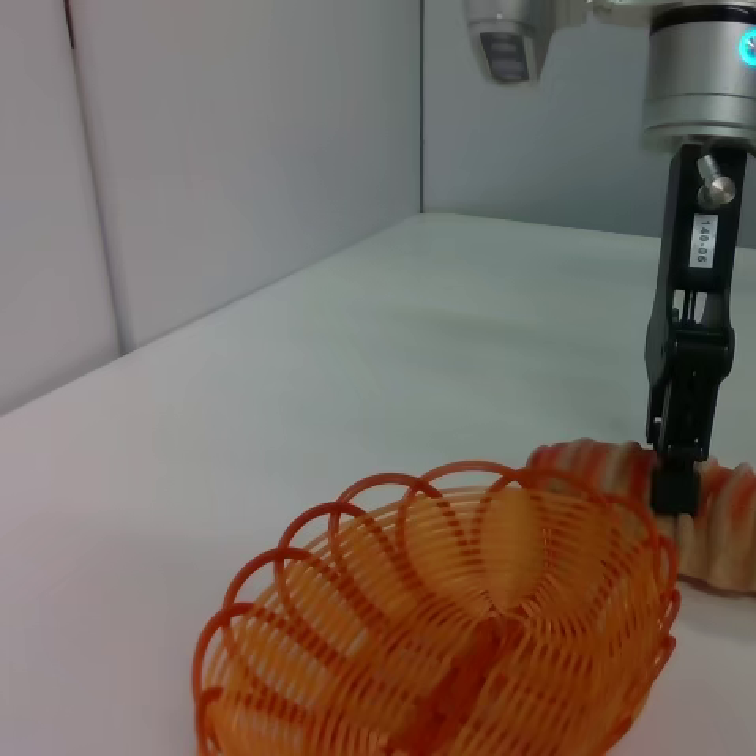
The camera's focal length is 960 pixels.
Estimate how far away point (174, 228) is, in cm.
60.2
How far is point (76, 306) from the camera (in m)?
0.543
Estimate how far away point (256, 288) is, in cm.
69.0
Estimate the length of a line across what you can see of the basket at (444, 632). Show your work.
Real size ≈ 13.9 cm
Edges: (223, 608), (677, 608)
Size in pixels = 677 − 223 = 454 px
